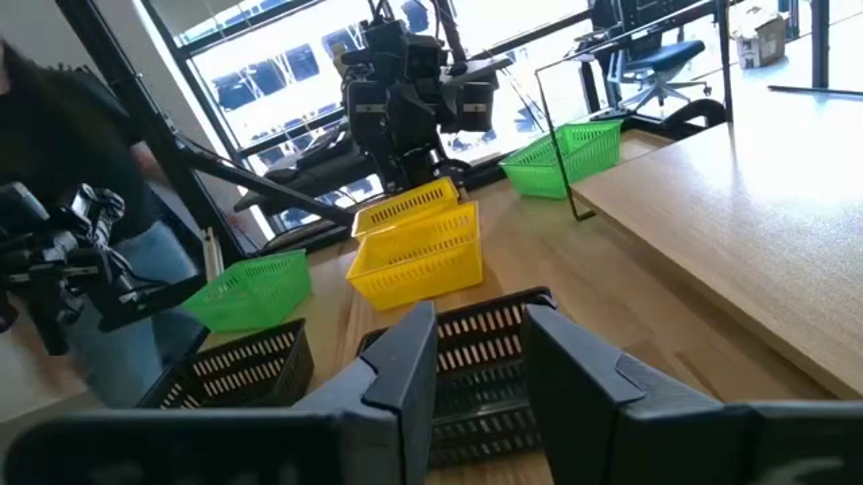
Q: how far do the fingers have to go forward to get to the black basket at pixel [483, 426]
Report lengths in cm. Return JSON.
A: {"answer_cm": 11.7}
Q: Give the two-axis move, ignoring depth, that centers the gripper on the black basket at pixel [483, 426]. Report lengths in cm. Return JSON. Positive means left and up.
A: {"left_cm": -1.6, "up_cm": -14.4}
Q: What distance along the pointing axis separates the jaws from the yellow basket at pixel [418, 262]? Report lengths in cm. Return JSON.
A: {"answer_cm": 32.6}
